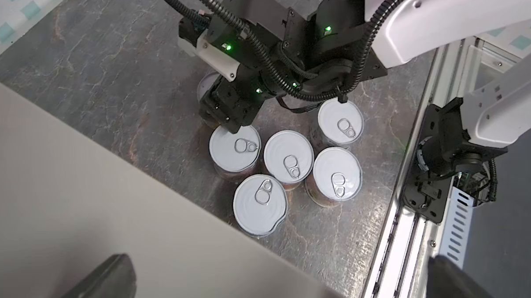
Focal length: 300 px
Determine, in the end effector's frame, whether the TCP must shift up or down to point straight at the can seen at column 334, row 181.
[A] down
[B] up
A

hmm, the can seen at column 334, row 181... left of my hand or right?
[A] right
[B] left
A

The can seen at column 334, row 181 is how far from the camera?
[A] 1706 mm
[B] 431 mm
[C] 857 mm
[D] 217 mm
B

